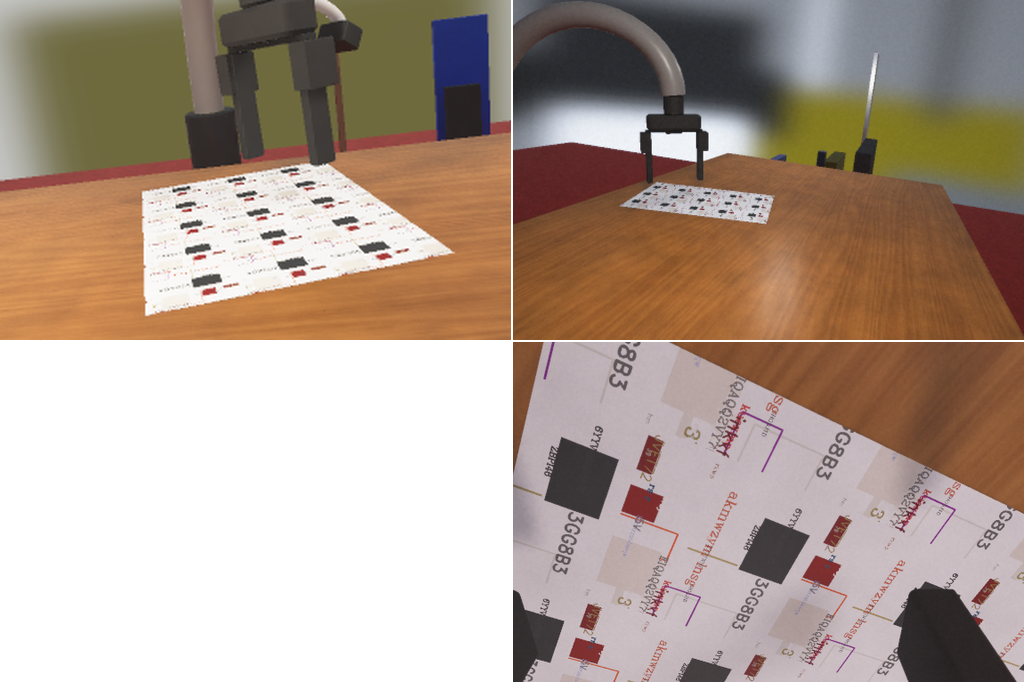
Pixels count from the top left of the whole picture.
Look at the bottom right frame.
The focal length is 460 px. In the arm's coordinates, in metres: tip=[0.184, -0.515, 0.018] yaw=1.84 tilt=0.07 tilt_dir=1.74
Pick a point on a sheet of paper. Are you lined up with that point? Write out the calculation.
Sheet of paper: at (768, 579)
Where the gripper would land: (717, 573)
Offset right in the picture ≈ 0.017 m
Offset up in the picture ≈ -0.003 m
Picture right, in the arm's axes = (cos(yaw), sin(yaw)) = (cos(1.84), sin(1.84)) = (-0.266, 0.964)
Picture up, in the arm's axes = (-sin(yaw), cos(yaw)) = (-0.964, -0.266)
Move = offset right × picture right + offset up × picture up = 0.017 × (-0.266, 0.964) + (-0.003) × (-0.964, -0.266) = (-0.002, 0.017) m
New position = tip + move = (0.184, -0.515) + (-0.002, 0.017) = (0.182, -0.498) m
Distance to move = √((-0.002)² + 0.017²) = 0.017 m
Lined up (within 0.02 m)? 0.017 < 0.02, so yes
